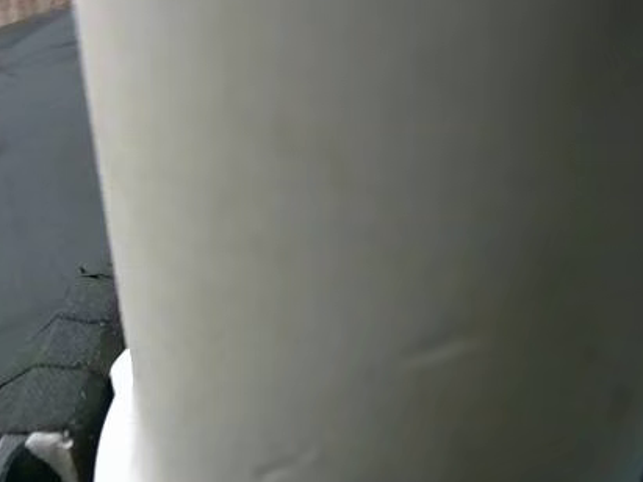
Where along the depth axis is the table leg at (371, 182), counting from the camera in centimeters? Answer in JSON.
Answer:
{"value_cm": 4.2}
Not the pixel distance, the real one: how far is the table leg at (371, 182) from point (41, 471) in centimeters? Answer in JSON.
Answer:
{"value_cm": 4.9}
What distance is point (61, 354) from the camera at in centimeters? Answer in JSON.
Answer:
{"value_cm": 7.3}
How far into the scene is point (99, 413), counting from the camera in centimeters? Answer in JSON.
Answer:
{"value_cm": 6.8}
